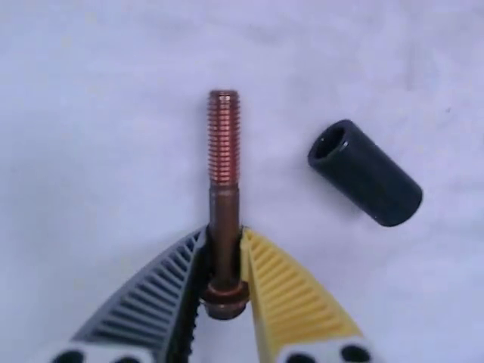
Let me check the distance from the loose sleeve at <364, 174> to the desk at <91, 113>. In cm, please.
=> 9.0
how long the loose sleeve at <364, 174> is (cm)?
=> 4.1
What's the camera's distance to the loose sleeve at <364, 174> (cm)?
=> 10.9
